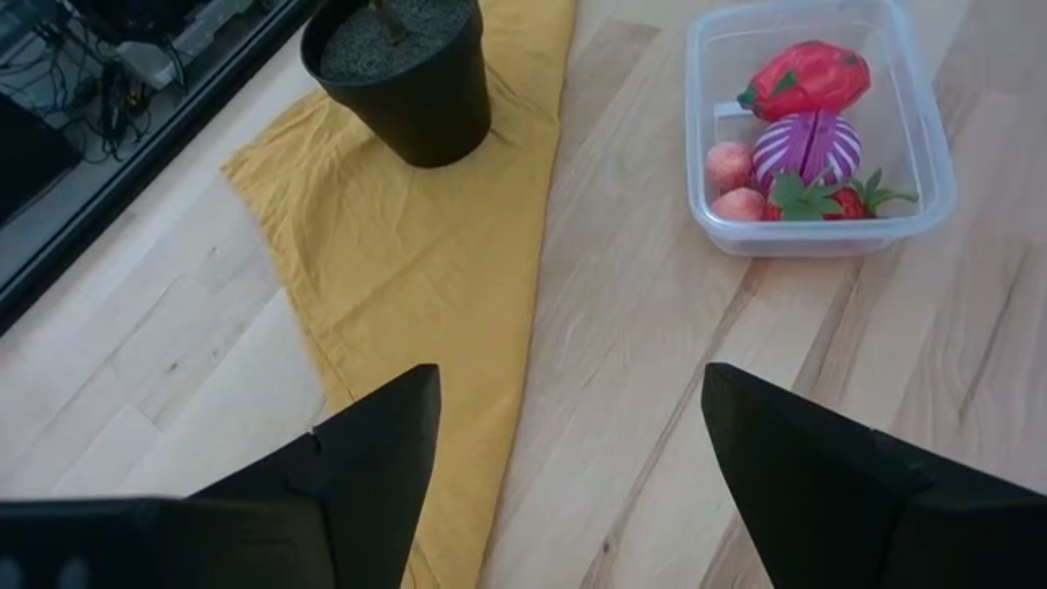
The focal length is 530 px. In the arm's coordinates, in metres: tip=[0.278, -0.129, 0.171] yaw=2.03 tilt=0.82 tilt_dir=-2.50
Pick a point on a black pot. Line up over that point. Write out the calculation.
Black pot: pixel (422, 107)
Spot straight below the gripper: (616, 490)
Offset right in the picture ~ -0.102 m
Offset up in the picture ~ 0.224 m
Picture right, in the arm's axes = (cos(yaw), sin(yaw)) = (cos(2.03), sin(2.03)) = (-0.443, 0.896)
Picture up, in the arm's axes = (-sin(yaw), cos(yaw)) = (-0.896, -0.443)
Move = offset right * picture right + offset up * picture up = -0.102 * (-0.443, 0.896) + 0.224 * (-0.896, -0.443) = (-0.156, -0.191) m
New position = tip + move = (0.278, -0.129) + (-0.156, -0.191) = (0.122, -0.320) m
Distance to move = sqrt((-0.156)**2 + (-0.191)**2) = 0.247 m
Already lined up (within 0.02 m)? 0.247 >= 0.02, so no
